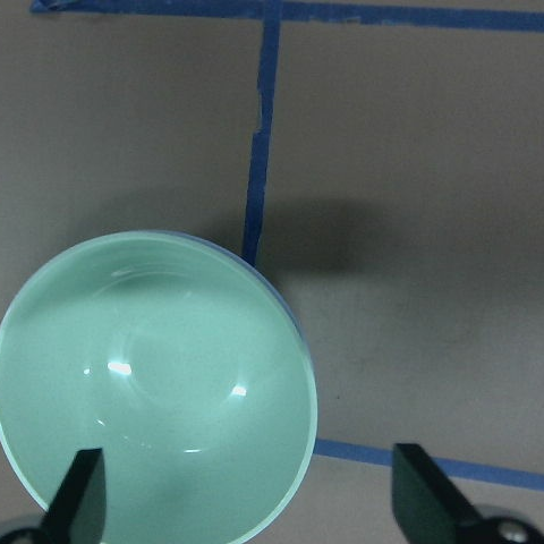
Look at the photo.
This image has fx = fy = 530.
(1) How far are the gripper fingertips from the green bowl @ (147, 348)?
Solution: 15.4 centimeters
